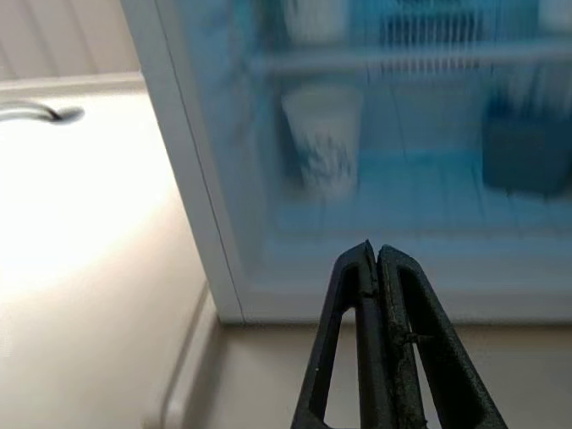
Edge to edge, the cup at pixel column 322, row 106 spans 5.9 cm.
Tip to tip, the cup at pixel column 322, row 106 measures about 9.9 cm.
The z-distance from the camera to the cup at pixel column 322, row 106 is 48.7 cm.
